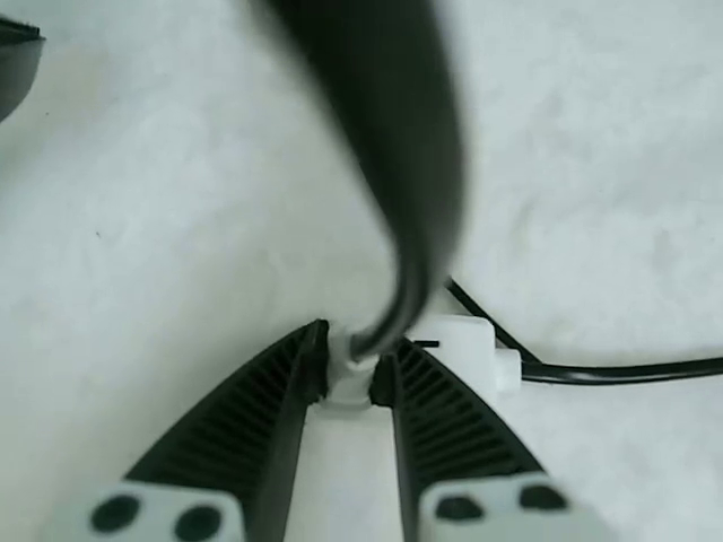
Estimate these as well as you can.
In this picture, how far from the camera is point (644,282)? Answer in millimeters. Number only.
155

What distance separates point (23,372) from the camera? Answer in millimeters. Number only.
169

camera distance: point (674,516) less than point (113,440)? Write 1 for yes and 0 for no.
1

Let me know the depth of point (241,18). Answer in millimeters. Number only.
199

Tell me how far into the scene point (272,334) sits, measured from the camera. Answer in millimeters. Number only.
164

Work out how far point (460,260) is from the camera's viewpoint. Answer in millimeters. Number only.
164

